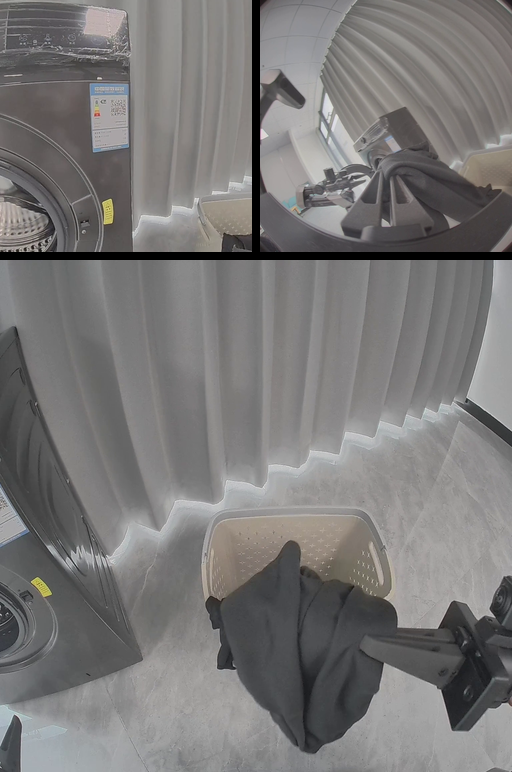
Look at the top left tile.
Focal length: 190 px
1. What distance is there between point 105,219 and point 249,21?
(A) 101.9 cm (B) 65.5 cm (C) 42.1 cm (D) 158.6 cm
(D) 158.6 cm
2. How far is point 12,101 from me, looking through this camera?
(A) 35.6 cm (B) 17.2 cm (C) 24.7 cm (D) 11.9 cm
(C) 24.7 cm
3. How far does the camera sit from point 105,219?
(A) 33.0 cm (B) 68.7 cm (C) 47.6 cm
(A) 33.0 cm
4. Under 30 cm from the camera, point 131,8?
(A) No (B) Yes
(A) No
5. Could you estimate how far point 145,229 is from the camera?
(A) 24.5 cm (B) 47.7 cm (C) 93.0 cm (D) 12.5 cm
(C) 93.0 cm
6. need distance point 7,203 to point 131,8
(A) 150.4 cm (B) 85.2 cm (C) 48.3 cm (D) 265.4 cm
(B) 85.2 cm
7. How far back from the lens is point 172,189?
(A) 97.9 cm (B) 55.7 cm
(A) 97.9 cm
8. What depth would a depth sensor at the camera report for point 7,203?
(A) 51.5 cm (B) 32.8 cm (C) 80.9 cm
(A) 51.5 cm
